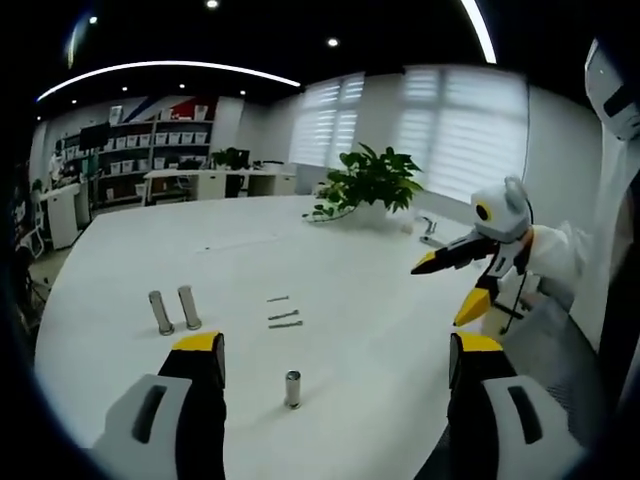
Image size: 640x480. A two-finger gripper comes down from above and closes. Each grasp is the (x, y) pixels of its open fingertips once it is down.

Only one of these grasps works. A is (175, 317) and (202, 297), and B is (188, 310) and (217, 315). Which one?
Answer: A

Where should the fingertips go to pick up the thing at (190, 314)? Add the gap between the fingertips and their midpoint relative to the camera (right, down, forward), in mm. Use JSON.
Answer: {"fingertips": [[175, 304], [202, 309]], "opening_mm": 45, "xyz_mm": [-199, 87, 233]}

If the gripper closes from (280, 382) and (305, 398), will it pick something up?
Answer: Yes

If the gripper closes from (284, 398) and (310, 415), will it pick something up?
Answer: No

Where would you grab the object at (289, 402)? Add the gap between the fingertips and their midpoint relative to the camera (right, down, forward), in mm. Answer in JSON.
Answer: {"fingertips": [[280, 374], [305, 408]], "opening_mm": 46, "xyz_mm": [-40, 143, 168]}

